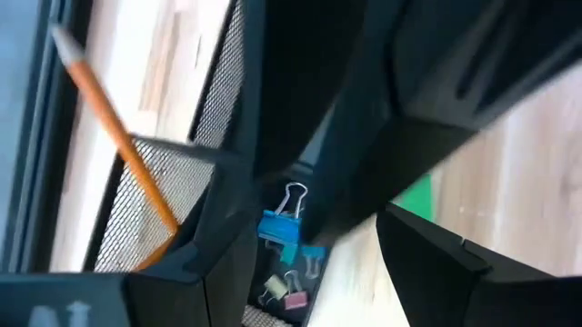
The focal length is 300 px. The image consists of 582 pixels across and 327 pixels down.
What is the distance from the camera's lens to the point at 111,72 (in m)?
0.27

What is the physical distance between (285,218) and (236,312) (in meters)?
0.04

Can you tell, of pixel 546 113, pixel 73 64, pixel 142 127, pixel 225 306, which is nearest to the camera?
pixel 225 306

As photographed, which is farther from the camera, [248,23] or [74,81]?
[74,81]

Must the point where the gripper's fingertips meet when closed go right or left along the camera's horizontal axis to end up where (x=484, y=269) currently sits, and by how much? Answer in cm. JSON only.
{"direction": "right", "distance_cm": 2.9}

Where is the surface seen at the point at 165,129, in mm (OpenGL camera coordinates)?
(-110, 32, -252)

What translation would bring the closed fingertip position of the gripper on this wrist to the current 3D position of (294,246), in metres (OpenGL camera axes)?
(-0.009, -0.037, -0.096)

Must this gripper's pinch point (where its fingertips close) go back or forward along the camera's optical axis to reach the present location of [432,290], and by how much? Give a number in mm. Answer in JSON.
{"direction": "back", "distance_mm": 38}

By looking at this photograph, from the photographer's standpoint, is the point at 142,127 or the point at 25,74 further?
the point at 25,74

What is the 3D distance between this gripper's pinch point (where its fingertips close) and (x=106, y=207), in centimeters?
10.5

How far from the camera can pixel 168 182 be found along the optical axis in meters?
0.17

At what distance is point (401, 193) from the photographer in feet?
0.19

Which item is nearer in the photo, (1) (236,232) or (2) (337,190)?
(2) (337,190)

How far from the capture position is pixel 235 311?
0.257 feet

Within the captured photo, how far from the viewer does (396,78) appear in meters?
0.04

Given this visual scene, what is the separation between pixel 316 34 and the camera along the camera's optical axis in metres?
0.07

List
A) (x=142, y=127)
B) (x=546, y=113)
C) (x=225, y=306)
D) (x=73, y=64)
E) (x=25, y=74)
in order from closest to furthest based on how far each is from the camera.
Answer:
(x=225, y=306) < (x=73, y=64) < (x=546, y=113) < (x=142, y=127) < (x=25, y=74)

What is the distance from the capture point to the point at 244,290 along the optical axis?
0.281ft

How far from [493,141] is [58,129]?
14.01 inches

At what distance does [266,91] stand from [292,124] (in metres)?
0.01

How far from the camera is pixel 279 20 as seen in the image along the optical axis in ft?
0.20

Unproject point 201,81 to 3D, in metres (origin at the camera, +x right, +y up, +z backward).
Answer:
(-0.076, 0.071, -0.245)

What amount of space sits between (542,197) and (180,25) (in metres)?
0.30

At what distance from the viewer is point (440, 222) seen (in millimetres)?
191

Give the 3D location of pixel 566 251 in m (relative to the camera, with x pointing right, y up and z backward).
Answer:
(0.162, -0.050, -0.172)

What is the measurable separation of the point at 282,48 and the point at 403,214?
0.06 m
